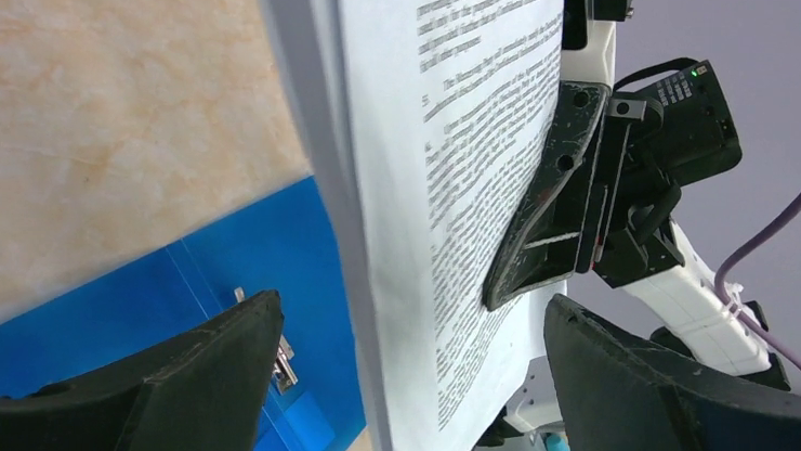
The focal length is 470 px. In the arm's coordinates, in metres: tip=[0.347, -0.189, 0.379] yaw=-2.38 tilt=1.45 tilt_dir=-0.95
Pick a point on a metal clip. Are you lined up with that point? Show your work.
Metal clip: pixel (284, 374)
Going straight down, the gripper lands at: (408, 304)
Gap right in the picture ≈ 0.220 m, after correcting for the viewing angle (in raw pixels, the point is left of the landing spot)
Gap up in the picture ≈ 0.078 m, after correcting for the viewing angle (in raw pixels, the point is below the landing spot)
Picture right, in the arm's axes = (cos(yaw), sin(yaw)) = (cos(-2.38), sin(-2.38)) = (-0.724, -0.690)
Picture up, in the arm's axes = (-sin(yaw), cos(yaw)) = (0.690, -0.724)
Move = gap right × picture right + gap up × picture up = 0.220 × (-0.724, -0.690) + 0.078 × (0.690, -0.724) = (-0.105, -0.208) m
Target = tip + move = (0.347, -0.189) + (-0.105, -0.208) = (0.242, -0.397) m
Distance to move = √((-0.105)² + (-0.208)²) = 0.233 m
Lined up (within 0.02 m)? 0.233 ≥ 0.02, so no
